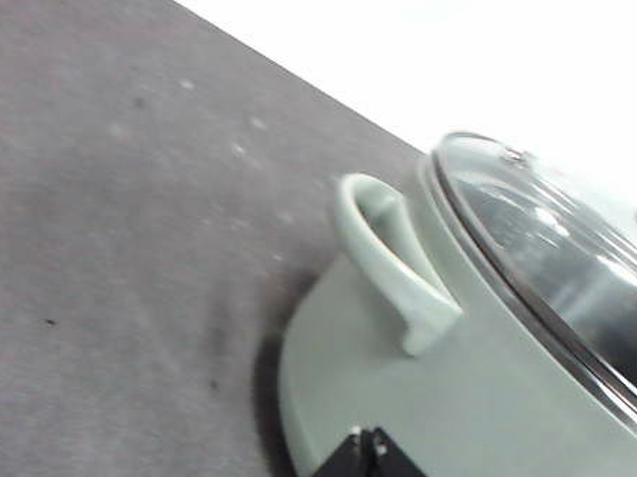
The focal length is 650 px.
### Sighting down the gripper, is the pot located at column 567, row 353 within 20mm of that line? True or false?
false

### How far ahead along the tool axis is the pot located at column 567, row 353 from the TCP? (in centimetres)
about 6.0cm

